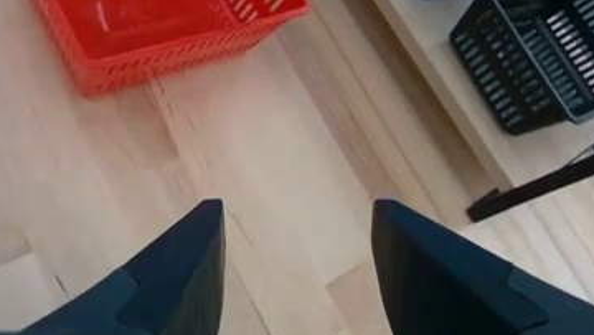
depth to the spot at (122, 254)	267mm
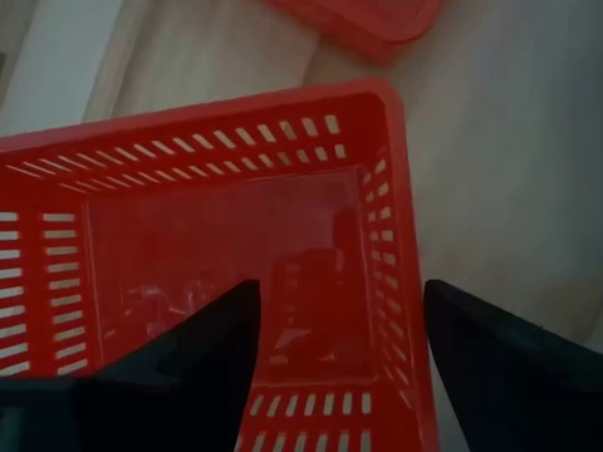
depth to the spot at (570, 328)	172mm
